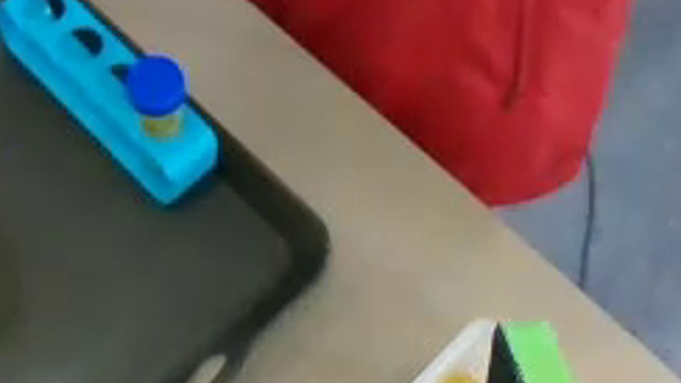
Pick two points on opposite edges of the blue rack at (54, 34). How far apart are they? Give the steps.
Real size ≈ 5.5 cm
Edge pixels: (76, 117), (135, 58)
Size in pixels = √((135 − 76)² + (117 − 58)²) = 83 px
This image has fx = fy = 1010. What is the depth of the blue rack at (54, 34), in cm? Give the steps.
Depth = focal length × real size ÷ size in pixels = 1010 × 5.5 ÷ 83 = 66.9 cm
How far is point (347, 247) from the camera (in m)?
0.640
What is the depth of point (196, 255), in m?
0.633
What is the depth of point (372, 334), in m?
0.611
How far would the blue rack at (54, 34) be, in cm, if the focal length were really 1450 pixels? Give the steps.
Depth = focal length × real size ÷ size in pixels = 1450 × 5.5 ÷ 83 = 96.1 cm
